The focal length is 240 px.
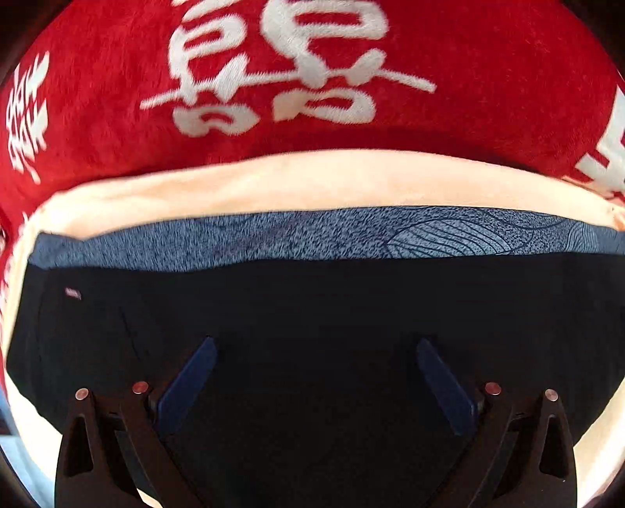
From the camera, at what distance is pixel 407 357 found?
0.369ft

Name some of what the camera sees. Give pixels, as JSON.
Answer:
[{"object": "cream cloth", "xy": [313, 180]}, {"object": "black pants", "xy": [313, 313]}]
